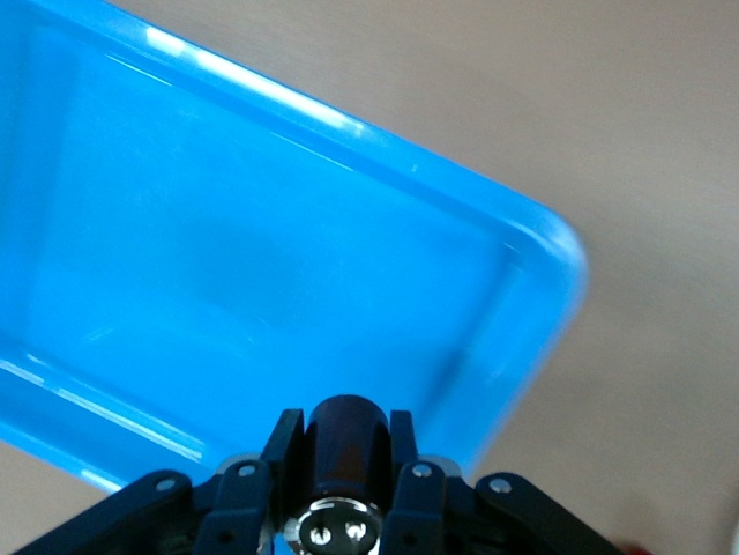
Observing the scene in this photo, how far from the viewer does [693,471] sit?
253 mm

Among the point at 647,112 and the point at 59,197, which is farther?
the point at 59,197

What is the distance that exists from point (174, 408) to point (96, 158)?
158mm

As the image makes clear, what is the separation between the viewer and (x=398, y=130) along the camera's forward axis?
8.77 inches

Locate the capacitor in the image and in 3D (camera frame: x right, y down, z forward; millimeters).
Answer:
[346, 443], at (-8, 48, 134)

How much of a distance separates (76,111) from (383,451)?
0.242 m

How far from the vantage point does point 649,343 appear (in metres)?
0.236

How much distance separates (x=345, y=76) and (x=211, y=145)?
7.9 cm

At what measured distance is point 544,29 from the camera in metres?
0.203

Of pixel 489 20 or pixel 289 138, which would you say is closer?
pixel 489 20

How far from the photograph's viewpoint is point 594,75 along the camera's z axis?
8.08 inches

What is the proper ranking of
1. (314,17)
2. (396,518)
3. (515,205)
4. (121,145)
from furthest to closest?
(121,145) → (314,17) → (515,205) → (396,518)

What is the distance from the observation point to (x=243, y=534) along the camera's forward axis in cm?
8.6

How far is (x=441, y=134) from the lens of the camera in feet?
0.724

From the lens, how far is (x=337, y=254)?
0.801 ft

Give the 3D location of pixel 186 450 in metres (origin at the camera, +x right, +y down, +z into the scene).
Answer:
(-0.123, 0.110, 0.293)

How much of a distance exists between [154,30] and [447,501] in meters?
0.216

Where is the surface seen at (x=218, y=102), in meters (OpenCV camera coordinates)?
(-0.079, -0.092, 0.229)
